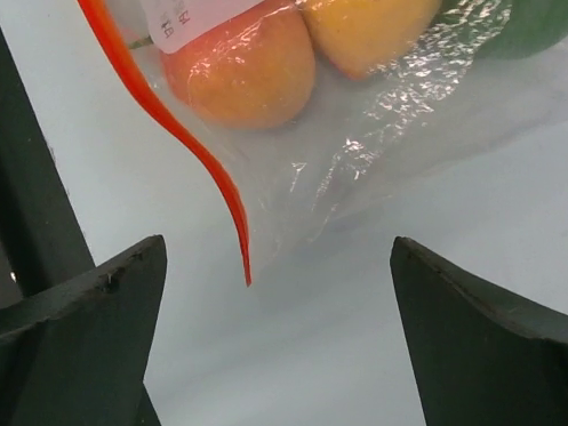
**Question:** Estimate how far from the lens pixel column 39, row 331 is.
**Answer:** Pixel column 39, row 331 is at a depth of 75 mm.

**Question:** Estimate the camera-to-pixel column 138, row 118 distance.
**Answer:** Relative to the camera, pixel column 138, row 118 sits at a depth of 260 mm.

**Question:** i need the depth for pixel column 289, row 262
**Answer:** The camera sees pixel column 289, row 262 at a depth of 275 mm.

